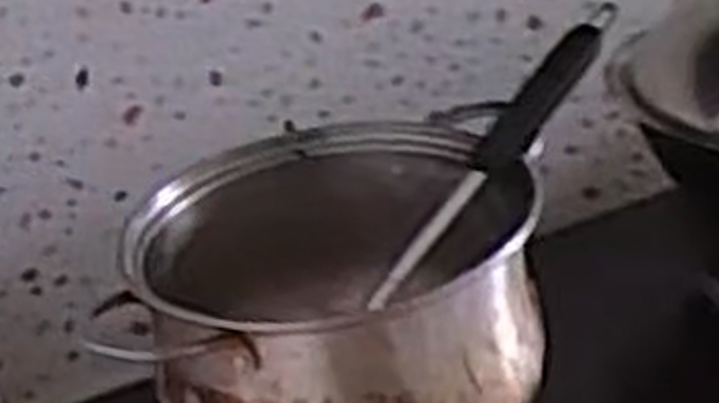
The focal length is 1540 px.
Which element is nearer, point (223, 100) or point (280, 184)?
point (280, 184)

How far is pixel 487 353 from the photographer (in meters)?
0.864

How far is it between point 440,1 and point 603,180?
25.6 cm

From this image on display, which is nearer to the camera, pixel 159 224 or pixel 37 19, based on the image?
pixel 159 224

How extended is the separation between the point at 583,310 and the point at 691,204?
0.118 m

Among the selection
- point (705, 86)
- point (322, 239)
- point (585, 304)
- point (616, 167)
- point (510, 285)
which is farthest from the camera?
point (616, 167)

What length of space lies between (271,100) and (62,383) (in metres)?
0.286

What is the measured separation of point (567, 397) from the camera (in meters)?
1.190

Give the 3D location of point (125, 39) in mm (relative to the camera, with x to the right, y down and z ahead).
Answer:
(-178, -124, 1166)

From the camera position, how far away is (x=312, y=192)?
97.7 cm

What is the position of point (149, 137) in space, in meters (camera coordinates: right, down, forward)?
(-0.165, -0.051, 1.210)

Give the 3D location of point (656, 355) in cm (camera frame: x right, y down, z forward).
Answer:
(23.2, 12.0, 123.3)

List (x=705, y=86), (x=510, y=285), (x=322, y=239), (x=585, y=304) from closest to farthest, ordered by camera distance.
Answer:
(x=510, y=285)
(x=322, y=239)
(x=705, y=86)
(x=585, y=304)

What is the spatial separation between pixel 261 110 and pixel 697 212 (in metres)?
0.348

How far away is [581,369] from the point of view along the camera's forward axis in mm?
1207

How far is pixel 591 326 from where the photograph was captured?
3.986 feet

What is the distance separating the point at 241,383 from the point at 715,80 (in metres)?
0.447

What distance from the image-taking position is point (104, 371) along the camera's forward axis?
1.256m

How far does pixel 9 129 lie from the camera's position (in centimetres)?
115.1

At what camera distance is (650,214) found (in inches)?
48.14

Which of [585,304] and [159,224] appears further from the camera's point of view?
[585,304]

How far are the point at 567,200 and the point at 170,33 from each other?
431 mm

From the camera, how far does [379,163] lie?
98.5 cm
